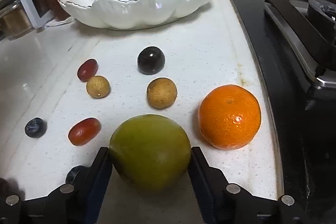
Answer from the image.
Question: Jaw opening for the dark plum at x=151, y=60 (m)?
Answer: 0.028 m

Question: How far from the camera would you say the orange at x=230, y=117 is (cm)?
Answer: 11.2 cm

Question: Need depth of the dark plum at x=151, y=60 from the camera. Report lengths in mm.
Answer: 189 mm

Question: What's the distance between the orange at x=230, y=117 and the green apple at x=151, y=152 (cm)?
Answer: 5.4 cm

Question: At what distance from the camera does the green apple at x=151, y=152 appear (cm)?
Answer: 9.5 cm

